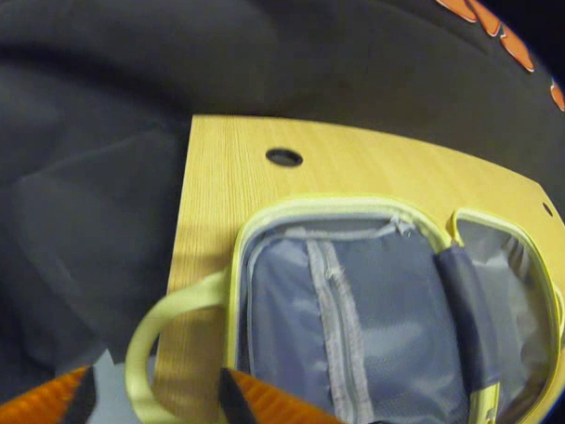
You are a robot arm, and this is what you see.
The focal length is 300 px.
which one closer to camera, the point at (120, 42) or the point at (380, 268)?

the point at (380, 268)

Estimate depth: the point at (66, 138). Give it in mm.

380mm

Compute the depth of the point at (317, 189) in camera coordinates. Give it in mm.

389mm

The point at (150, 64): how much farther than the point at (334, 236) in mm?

113mm

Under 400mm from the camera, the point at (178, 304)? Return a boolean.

true

